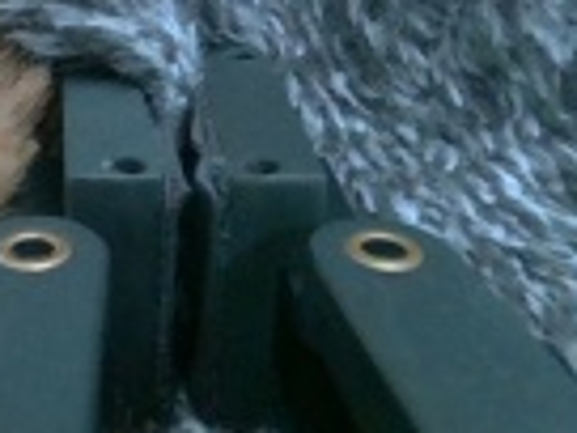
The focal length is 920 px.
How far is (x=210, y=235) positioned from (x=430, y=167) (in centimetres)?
4.9

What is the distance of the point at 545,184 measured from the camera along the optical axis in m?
0.13

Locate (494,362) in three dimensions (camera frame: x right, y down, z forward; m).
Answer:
(0.014, 0.010, 0.069)

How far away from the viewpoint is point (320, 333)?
78 millimetres

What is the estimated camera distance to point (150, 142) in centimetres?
9.0

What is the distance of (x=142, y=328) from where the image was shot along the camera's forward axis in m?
0.09

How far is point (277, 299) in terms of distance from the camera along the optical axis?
3.51 inches

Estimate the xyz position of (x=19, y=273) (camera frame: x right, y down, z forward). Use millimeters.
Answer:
(-22, 5, 72)

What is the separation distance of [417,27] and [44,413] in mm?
90

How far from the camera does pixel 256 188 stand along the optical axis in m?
0.09

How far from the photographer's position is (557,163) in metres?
0.13

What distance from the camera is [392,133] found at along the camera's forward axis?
0.432ft

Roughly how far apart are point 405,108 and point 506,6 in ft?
0.07

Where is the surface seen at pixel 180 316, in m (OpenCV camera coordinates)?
(-0.011, 0.010, 0.095)

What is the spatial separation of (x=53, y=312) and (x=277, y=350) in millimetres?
28

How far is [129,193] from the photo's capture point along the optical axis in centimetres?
8.4

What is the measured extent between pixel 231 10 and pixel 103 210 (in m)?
0.04
